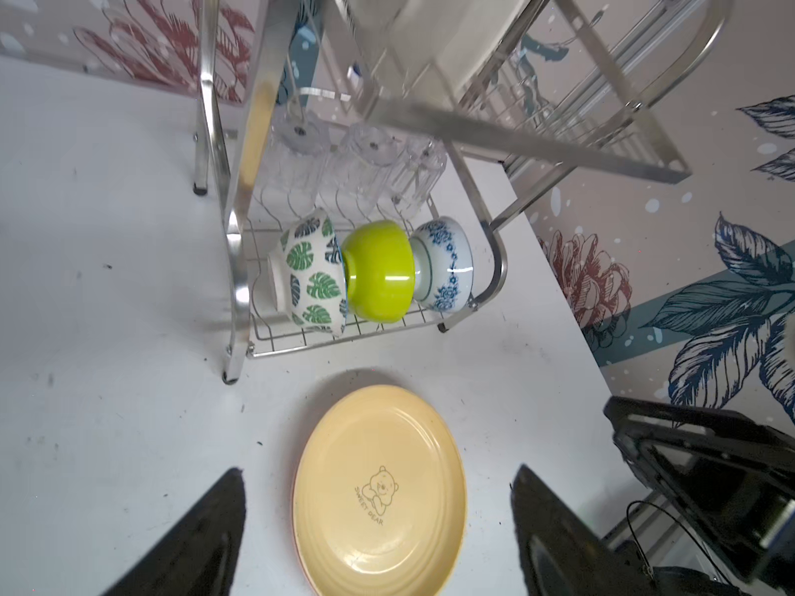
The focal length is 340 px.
Input: Given the lime green bowl seen at x=376, y=249 and the blue-patterned bowl seen at x=439, y=241, which one is closer to the end-effector's fingertips?
Output: lime green bowl
Input: Which lies at a greater distance from the gripper's fingertips, the chrome dish rack seen at x=489, y=122 or the yellow plate seen at x=380, y=477?
Output: yellow plate
